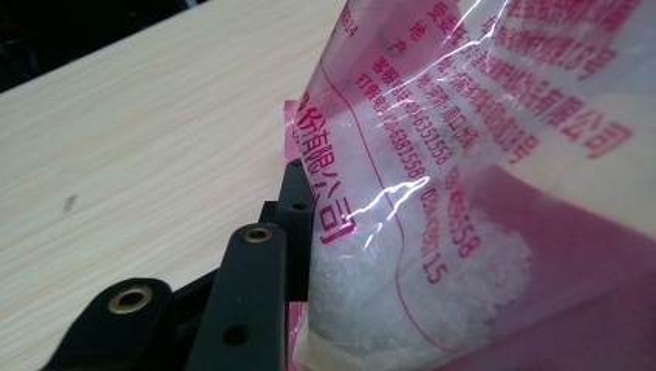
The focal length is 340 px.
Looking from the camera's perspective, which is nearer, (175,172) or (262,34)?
(175,172)

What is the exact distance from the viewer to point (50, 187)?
0.809 ft

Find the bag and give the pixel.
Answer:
(478, 155)

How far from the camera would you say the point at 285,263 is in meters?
0.067

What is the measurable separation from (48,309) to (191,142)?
0.426 ft

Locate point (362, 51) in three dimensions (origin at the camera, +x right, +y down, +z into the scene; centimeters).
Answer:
(1.4, -5.3, 13.2)

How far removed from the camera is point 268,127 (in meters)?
0.240

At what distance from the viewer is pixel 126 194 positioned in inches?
8.99

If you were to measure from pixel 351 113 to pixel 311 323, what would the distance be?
0.259 ft

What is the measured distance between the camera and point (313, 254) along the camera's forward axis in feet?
0.279

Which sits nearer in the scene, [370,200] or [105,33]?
[370,200]

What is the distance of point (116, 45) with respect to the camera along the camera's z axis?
36.6 centimetres

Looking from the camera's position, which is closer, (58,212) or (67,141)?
(58,212)

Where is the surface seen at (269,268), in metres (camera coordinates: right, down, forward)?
(-0.011, 0.016, 0.065)

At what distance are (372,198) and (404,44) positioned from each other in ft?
0.243

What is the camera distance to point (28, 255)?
8.35 inches

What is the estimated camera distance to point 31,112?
0.316 m

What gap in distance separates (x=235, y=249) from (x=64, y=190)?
0.244 meters
